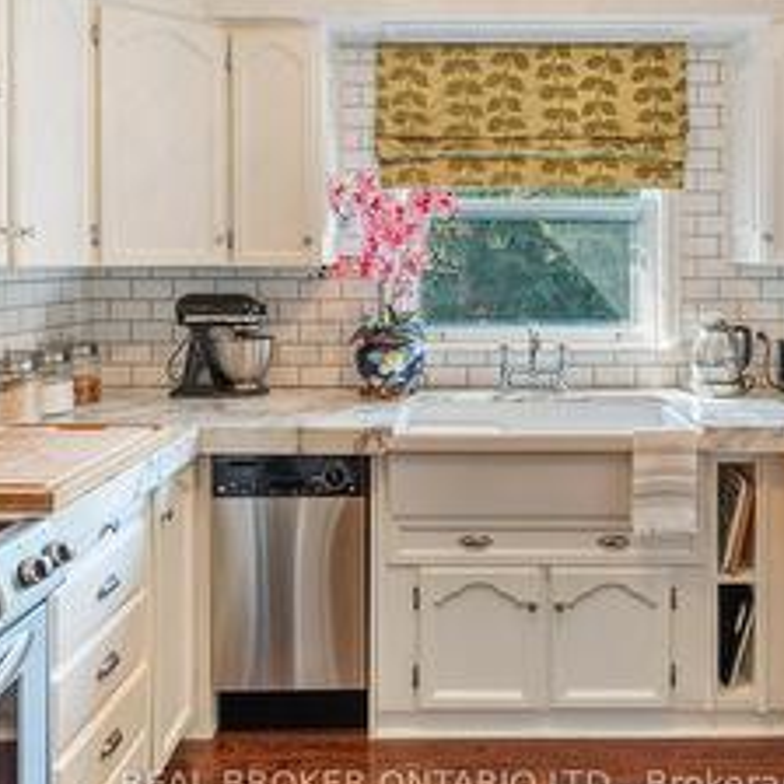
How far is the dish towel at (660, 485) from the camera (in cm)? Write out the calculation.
Edges: (664, 432), (664, 539)
Real span ≈ 28.5 cm
Apparent span = 539 − 432 = 107 px
Focal length ≈ 940 px
Depth = focal length × real span ÷ apparent span = 940 × 28.5 ÷ 107 = 250.4 cm
